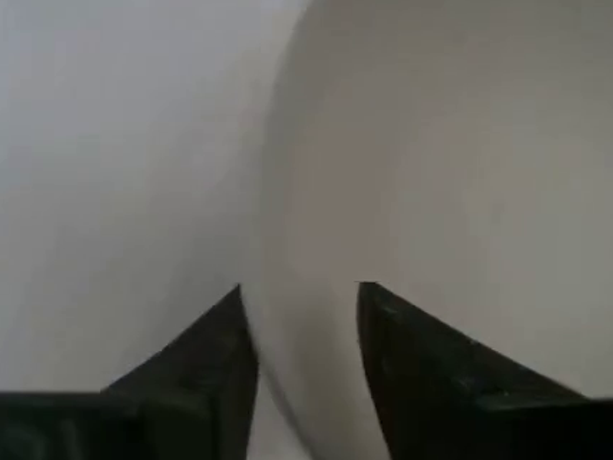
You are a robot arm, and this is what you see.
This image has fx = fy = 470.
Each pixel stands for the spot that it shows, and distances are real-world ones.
* **point <198, 6> ↔ point <89, 62> distance:** 4.4 cm
* **point <83, 93> distance from point <434, 437>:** 14.1 cm
* **straight-line distance point <600, 370> to point <131, 169>:** 15.7 cm
* **point <198, 6> camera depth:** 16.2 cm
